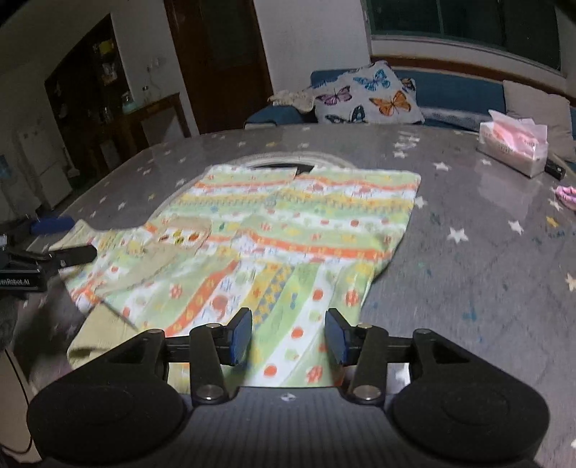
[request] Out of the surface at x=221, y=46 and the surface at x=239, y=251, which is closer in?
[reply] surface at x=239, y=251
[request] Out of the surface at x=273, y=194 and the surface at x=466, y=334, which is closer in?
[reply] surface at x=466, y=334
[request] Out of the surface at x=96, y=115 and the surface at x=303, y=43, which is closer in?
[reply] surface at x=303, y=43
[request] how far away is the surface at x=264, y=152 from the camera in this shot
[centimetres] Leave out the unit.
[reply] 48.0
